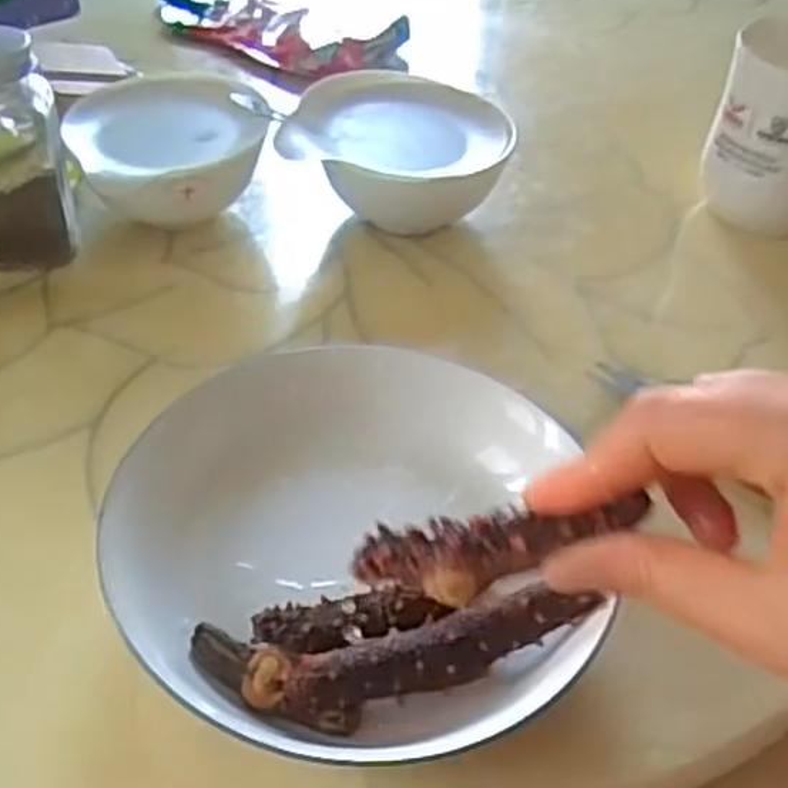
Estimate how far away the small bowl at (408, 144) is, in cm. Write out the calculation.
Opposite edges: (310, 85), (479, 205)
Real size ≈ 11.7 cm
Size in the image = sqrt((479 - 310)^2 + (205 - 85)^2) = 207 px
Focal length ≈ 990 px
Depth = focal length * real size / size in the image = 990 * 11.7 / 207 = 56.0 cm
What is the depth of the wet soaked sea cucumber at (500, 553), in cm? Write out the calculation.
Opposite edges: (352, 559), (641, 521)
Real size ≈ 8.0 cm
Size in the image = sqrt((641 - 352)^2 + (559 - 521)^2) = 291 px
Depth = focal length * real size / size in the image = 990 * 8.0 / 291 = 27.2 cm
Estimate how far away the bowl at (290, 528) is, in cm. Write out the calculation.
Opposite edges: (106, 603), (617, 603)
Real size ≈ 18.9 cm
Size in the image = 617 - 106 = 511 px
Depth = focal length * real size / size in the image = 990 * 18.9 / 511 = 36.6 cm
